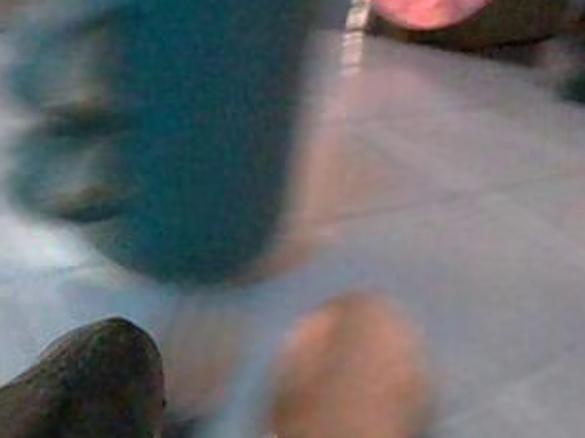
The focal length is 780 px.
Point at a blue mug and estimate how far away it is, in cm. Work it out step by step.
Location: (157, 58)
Endpoints: (8, 77), (294, 129)
Apparent span = sqrt((294 - 8)^2 + (129 - 77)^2) = 291 px
Real span ≈ 7.2 cm
Distance from the camera = focal length * real span / apparent span = 780 * 7.2 / 291 = 19.3 cm
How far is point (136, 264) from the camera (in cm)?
21.4
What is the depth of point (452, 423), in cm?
19.4
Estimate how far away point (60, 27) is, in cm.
17.8
